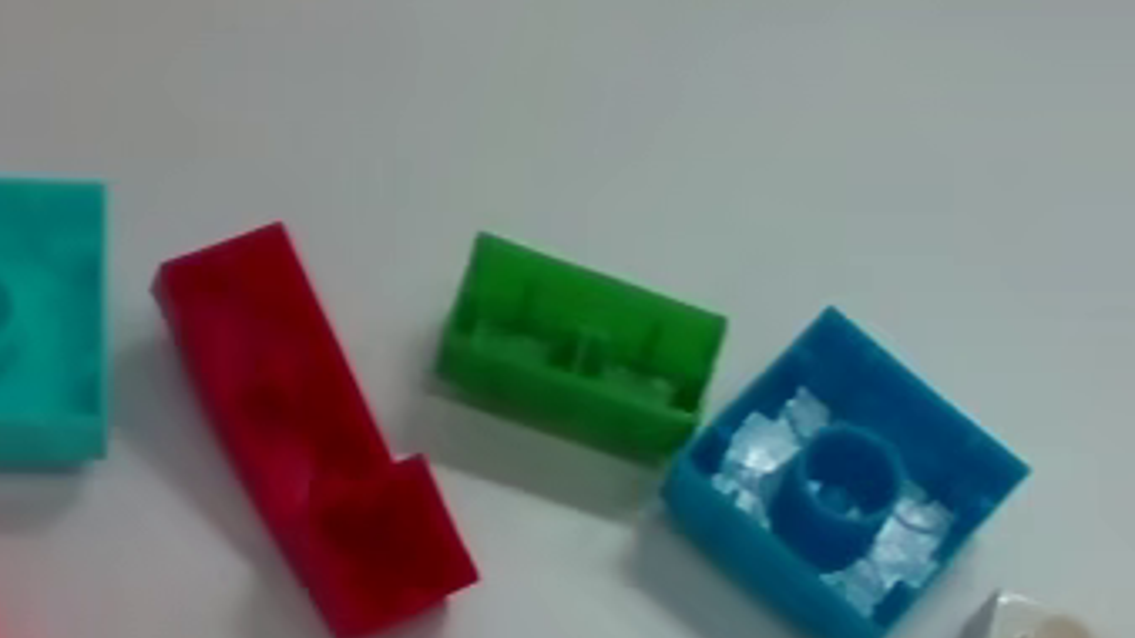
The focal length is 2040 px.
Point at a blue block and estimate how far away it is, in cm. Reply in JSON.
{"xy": [837, 485], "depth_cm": 24.2}
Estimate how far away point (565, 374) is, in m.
0.235
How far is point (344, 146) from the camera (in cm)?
25.4
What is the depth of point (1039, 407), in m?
0.260
